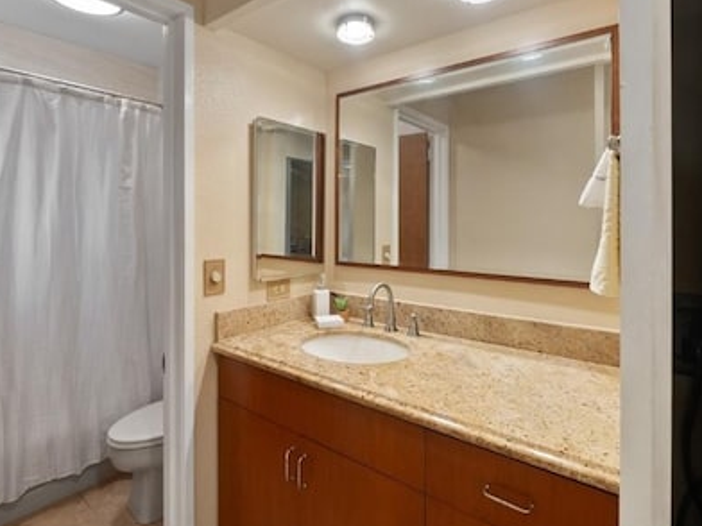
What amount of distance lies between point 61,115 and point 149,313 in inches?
44.4

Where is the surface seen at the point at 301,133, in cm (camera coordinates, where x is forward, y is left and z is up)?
(185, 23, 61)

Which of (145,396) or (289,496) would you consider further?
(145,396)

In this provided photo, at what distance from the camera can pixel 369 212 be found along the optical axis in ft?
6.07

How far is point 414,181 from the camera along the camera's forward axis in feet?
5.64

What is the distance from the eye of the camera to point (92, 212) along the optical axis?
2106 mm

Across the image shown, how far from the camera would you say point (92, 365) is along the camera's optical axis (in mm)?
2177

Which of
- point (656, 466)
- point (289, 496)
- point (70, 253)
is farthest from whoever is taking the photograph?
point (70, 253)

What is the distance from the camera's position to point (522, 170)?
146 centimetres

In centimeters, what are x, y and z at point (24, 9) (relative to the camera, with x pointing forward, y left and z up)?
(167, 142, 110)

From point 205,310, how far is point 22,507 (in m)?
1.41

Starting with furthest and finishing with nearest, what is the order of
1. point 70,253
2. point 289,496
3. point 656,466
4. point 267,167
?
point 70,253 → point 267,167 → point 289,496 → point 656,466

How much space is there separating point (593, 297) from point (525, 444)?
2.18 ft

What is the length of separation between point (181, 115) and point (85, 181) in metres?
1.06

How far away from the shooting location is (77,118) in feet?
6.58

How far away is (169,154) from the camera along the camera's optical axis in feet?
4.67

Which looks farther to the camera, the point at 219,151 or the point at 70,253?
the point at 70,253

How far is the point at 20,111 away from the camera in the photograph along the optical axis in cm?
183

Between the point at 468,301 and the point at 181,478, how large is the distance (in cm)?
119

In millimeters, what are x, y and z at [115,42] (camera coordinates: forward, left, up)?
(2007, 1214, 1146)

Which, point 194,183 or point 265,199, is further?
point 265,199

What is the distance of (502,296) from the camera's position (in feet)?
4.98

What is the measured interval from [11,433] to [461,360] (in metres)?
1.99
